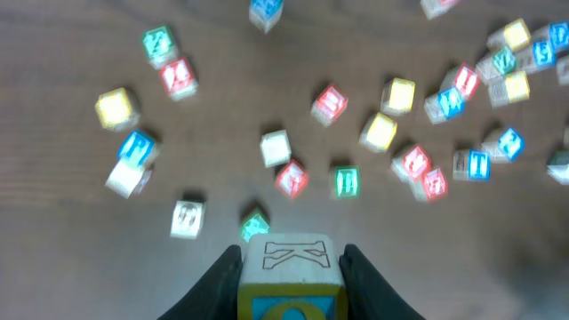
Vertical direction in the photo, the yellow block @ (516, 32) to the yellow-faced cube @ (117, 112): down.
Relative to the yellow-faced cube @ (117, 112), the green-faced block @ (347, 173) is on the right in the image.
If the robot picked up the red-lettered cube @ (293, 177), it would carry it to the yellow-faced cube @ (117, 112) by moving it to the left in the frame.
